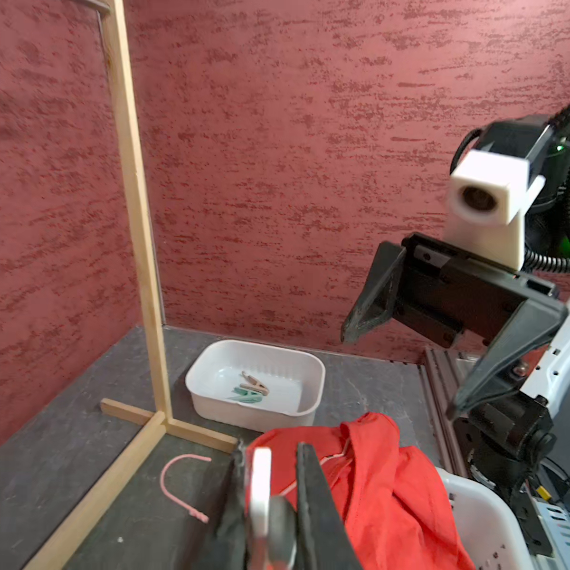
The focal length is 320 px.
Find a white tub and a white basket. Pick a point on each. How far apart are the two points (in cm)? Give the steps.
White tub: pixel (289, 371), depth: about 66.7 cm
White basket: pixel (485, 519), depth: about 34.6 cm
Offset in the image plane: about 20.6 cm
Depth offset = 66.7 - 34.6 = 32.1 cm
Straight-line distance = sqrt(offset in the image plane^2 + depth offset^2) = sqrt(20.6^2 + 32.1^2) = 38.1 cm
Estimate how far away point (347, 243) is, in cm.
73.5
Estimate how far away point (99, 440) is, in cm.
54.1
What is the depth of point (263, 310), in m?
0.858
